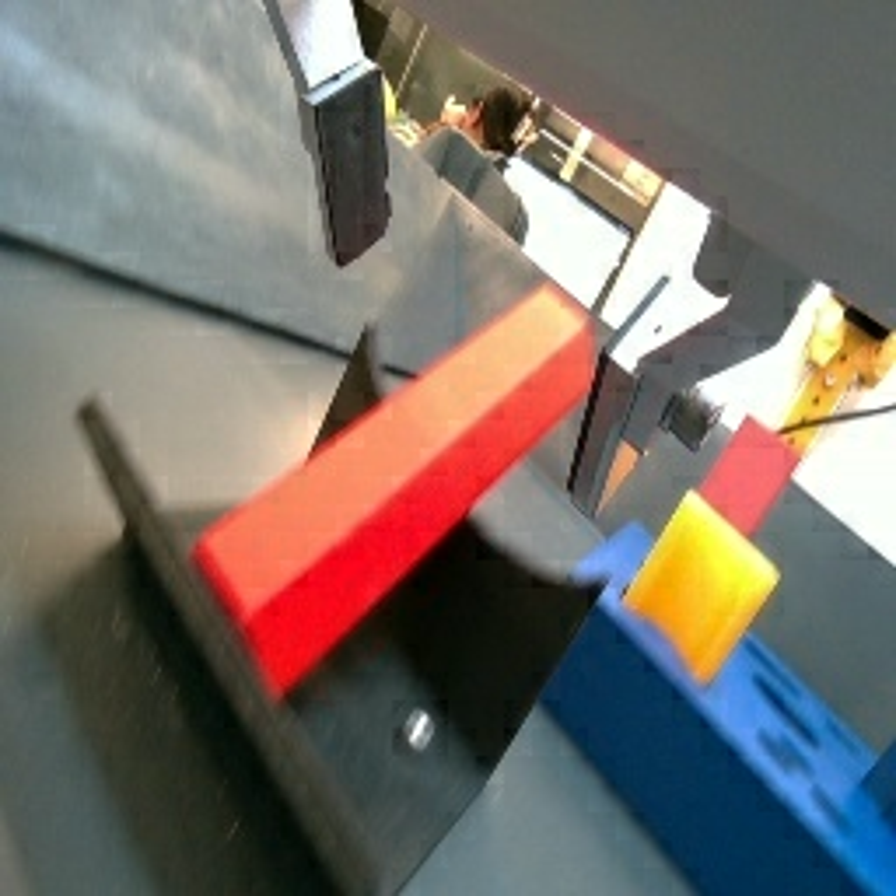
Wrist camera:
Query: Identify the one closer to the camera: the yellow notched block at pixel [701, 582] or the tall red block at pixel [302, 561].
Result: The tall red block
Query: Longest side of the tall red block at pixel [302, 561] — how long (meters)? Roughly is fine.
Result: 0.15 m
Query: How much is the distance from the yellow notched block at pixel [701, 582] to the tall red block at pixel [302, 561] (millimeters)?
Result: 210 mm
